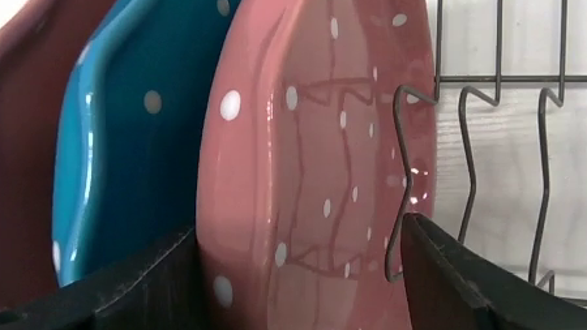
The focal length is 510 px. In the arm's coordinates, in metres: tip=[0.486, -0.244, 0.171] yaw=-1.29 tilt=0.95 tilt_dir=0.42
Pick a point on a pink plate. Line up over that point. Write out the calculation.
Pink plate: pixel (3, 175)
Where the gripper would land: (310, 221)
Error right in the picture ≈ -0.075 m
Error up in the picture ≈ 0.012 m
Picture right, in the arm's axes = (cos(yaw), sin(yaw)) = (cos(-1.29), sin(-1.29)) = (0.277, -0.961)
Picture up, in the arm's axes = (-sin(yaw), cos(yaw)) = (0.961, 0.277)
Move = error right * picture right + error up * picture up = -0.075 * (0.277, -0.961) + 0.012 * (0.961, 0.277) = (-0.009, 0.075) m
Goal = tip + move = (0.486, -0.244) + (-0.009, 0.075) = (0.477, -0.169) m
Distance to move = sqrt((-0.009)^2 + 0.075^2) = 0.076 m
Already lined up (within 0.02 m)? 0.076 >= 0.02, so no
